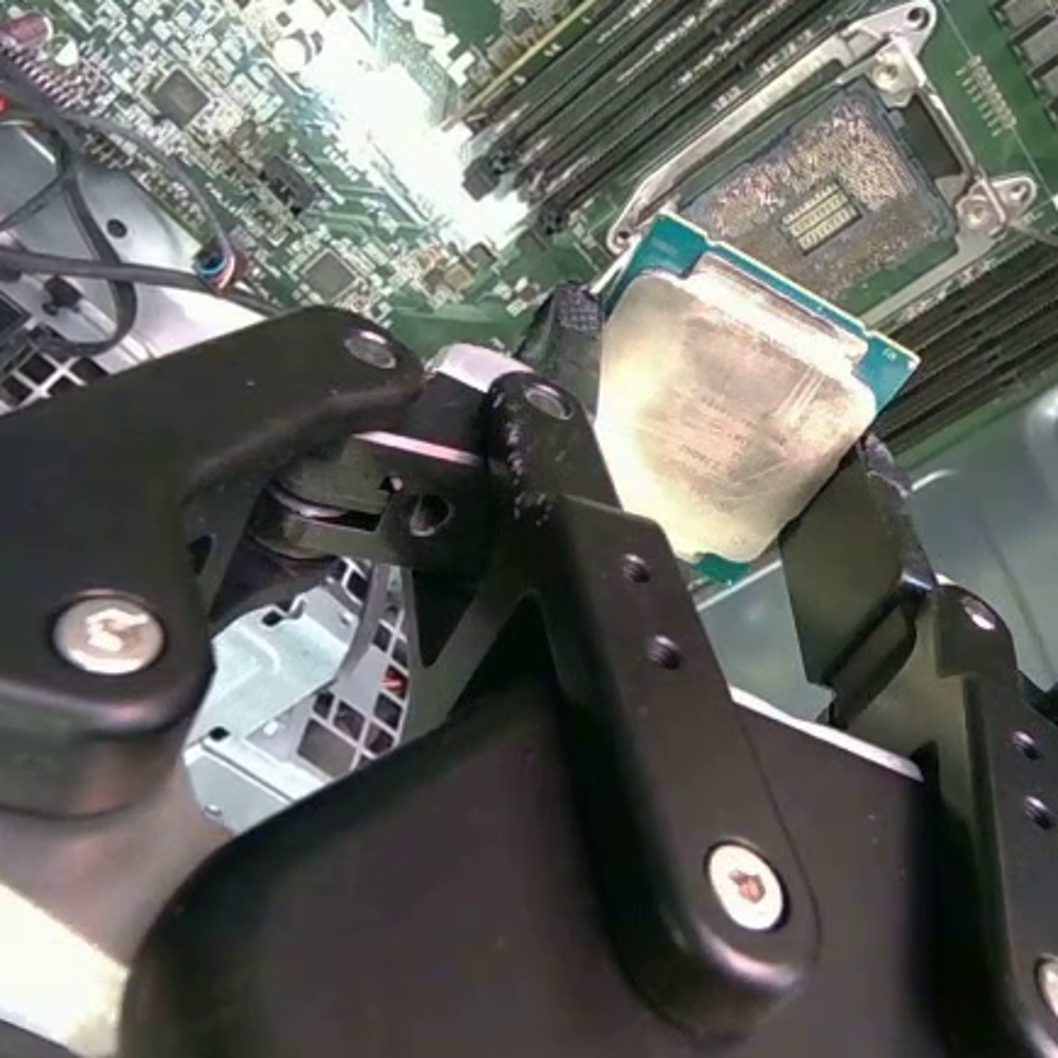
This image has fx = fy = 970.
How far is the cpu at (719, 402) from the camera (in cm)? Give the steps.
Real size ~ 4.2 cm
Endpoints: (604, 326), (831, 477)
Apparent size = sqrt((831 - 604)**2 + (477 - 326)**2) = 273 px
Distance from the camera = focal length * real size / apparent size = 970 * 4.2 / 273 = 14.9 cm
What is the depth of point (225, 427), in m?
0.083
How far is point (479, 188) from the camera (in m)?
0.247
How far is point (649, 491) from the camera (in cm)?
15.3
